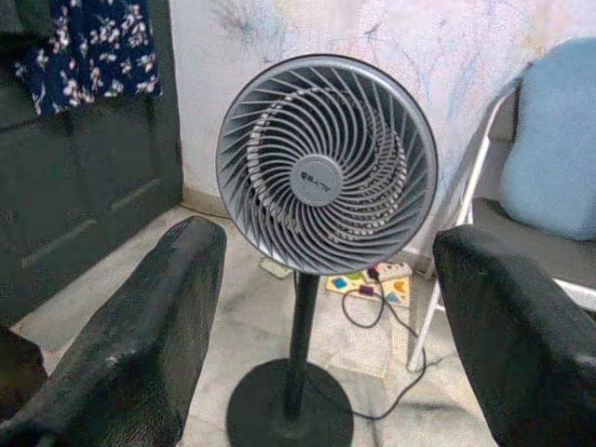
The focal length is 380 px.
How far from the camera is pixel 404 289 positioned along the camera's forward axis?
3.889ft

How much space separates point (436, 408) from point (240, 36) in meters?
1.152

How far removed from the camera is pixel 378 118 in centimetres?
40.1

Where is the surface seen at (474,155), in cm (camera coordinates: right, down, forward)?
(50.1, -18.6, 105.3)

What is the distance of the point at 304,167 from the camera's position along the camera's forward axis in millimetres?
415

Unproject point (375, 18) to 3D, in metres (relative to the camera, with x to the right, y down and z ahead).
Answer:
(0.208, -0.537, 0.984)

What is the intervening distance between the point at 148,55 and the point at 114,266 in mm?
633

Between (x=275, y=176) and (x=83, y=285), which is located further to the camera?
(x=83, y=285)

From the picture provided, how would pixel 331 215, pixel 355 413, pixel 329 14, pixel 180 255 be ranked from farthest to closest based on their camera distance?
pixel 329 14 > pixel 355 413 > pixel 331 215 > pixel 180 255

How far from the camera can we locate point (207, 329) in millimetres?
87

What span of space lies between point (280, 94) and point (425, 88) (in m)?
0.752

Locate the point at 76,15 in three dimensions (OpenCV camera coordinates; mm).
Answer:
(-508, -474, 858)

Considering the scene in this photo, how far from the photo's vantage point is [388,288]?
1185 millimetres

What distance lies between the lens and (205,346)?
8.5cm

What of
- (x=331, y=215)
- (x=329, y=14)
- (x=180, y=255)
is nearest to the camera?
(x=180, y=255)

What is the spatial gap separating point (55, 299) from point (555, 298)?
3.997ft

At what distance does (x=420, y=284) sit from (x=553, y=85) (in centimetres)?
65.8

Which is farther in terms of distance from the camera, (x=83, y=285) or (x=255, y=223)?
(x=83, y=285)

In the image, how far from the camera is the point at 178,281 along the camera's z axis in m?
0.068

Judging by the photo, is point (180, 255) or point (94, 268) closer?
point (180, 255)

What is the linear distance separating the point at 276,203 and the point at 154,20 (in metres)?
0.986

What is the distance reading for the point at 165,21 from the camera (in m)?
1.177

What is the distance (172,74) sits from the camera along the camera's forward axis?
4.135ft
